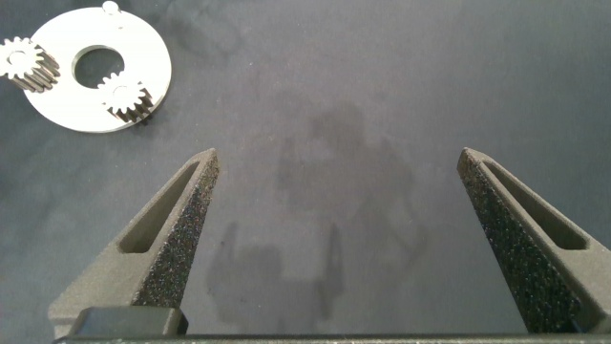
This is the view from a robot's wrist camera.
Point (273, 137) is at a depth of 33.4 cm.
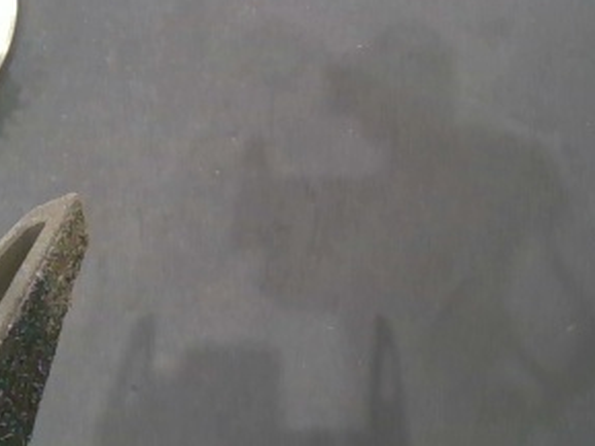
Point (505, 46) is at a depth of 32.9 cm.
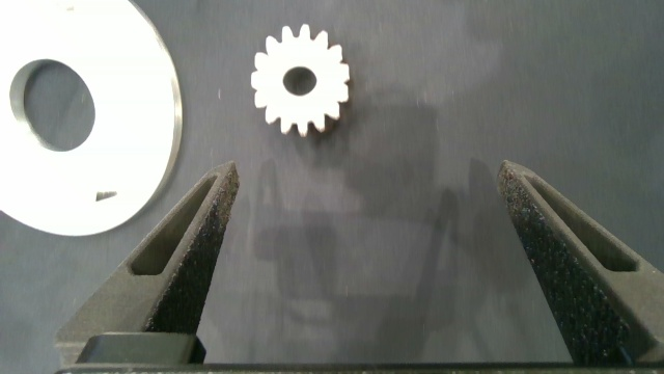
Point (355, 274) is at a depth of 17.9 cm.
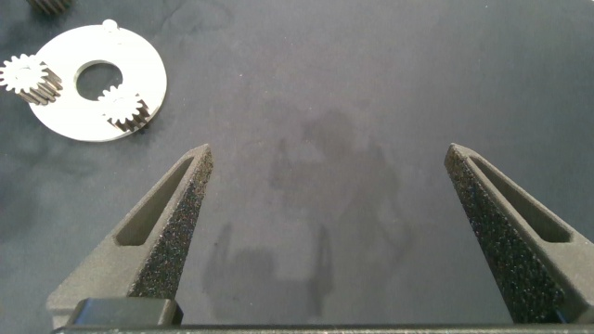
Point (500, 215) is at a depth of 8.8 cm.
